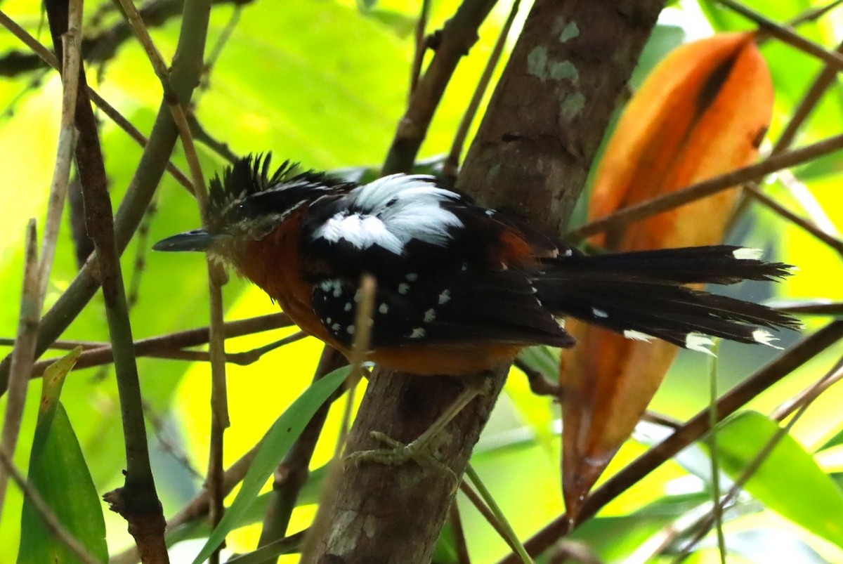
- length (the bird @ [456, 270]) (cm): 14.3
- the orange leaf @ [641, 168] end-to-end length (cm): 12.2
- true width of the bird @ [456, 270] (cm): 3.9
